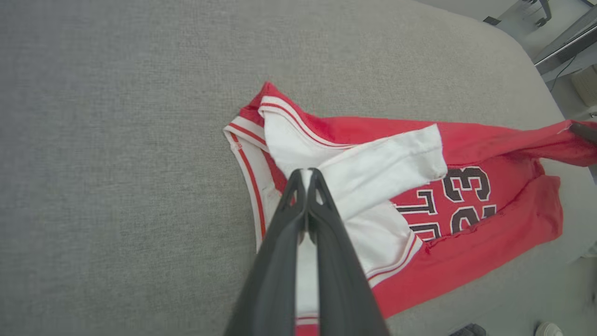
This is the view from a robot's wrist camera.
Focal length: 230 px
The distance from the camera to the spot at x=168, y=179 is 17.0 cm.
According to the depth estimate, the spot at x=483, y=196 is 27.0 cm from the camera.
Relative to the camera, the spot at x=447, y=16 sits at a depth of 42.2 cm.
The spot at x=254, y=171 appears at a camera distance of 19.1 cm.
